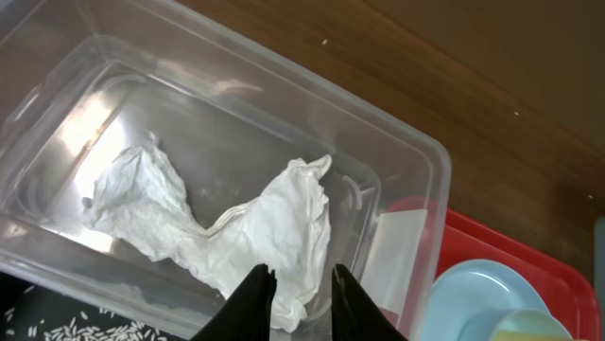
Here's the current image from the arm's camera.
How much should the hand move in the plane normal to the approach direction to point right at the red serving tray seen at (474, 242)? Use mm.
Right by 196 millimeters, down by 153 millimeters

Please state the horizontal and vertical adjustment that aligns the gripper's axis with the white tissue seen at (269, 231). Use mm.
Left by 27 millimeters, down by 86 millimeters

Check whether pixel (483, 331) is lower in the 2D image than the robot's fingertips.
Yes

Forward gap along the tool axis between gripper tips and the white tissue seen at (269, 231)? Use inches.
About 5.4 inches

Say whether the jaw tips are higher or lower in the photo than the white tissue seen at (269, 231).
Lower

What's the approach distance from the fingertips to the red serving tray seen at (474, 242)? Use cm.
About 20.6 centimeters

